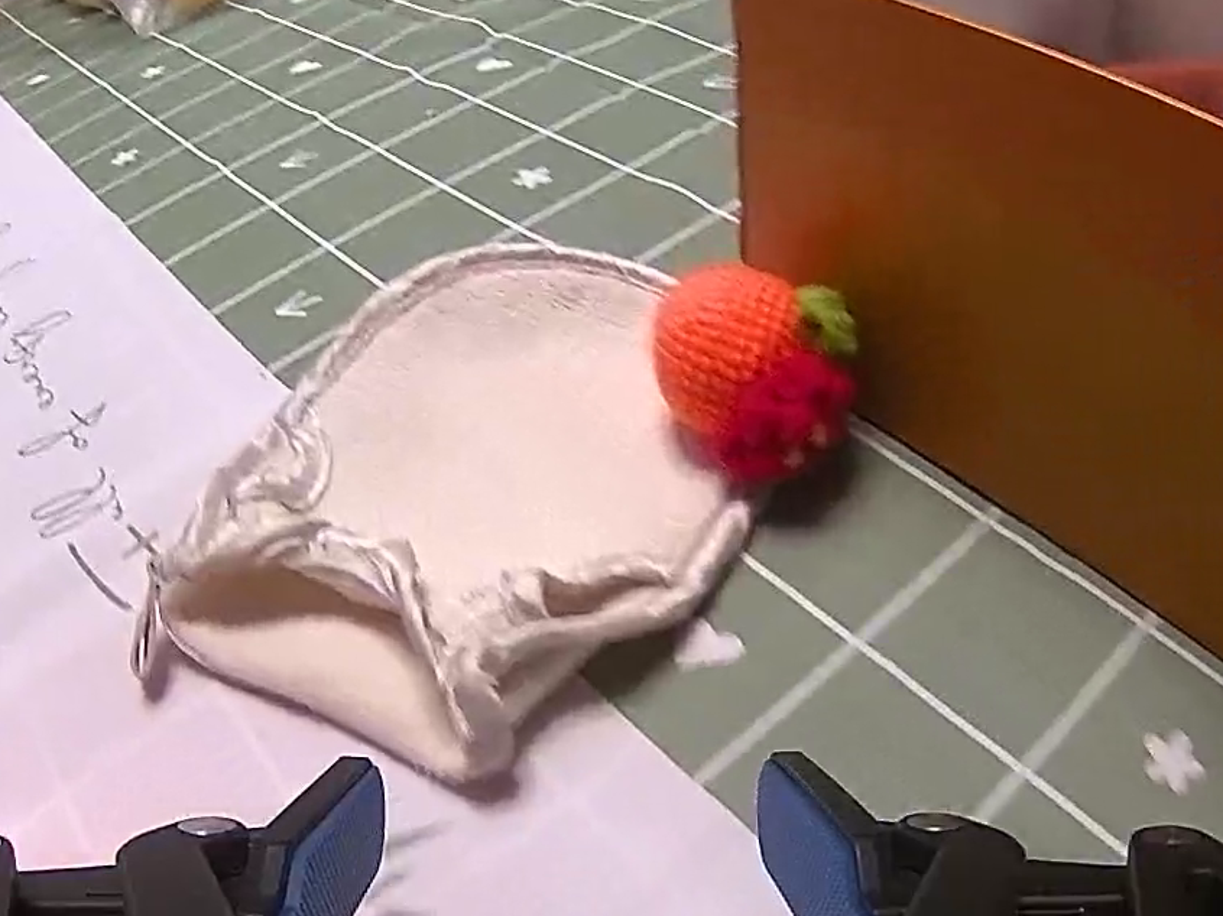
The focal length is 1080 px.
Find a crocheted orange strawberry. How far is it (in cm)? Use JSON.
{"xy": [751, 389], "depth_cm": 23.9}
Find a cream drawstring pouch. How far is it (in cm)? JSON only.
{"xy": [480, 483], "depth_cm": 26.9}
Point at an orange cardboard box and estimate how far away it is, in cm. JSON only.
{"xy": [1073, 252], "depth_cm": 18.8}
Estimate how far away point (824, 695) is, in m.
0.220
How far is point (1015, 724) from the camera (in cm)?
20.8
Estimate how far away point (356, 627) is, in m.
0.234
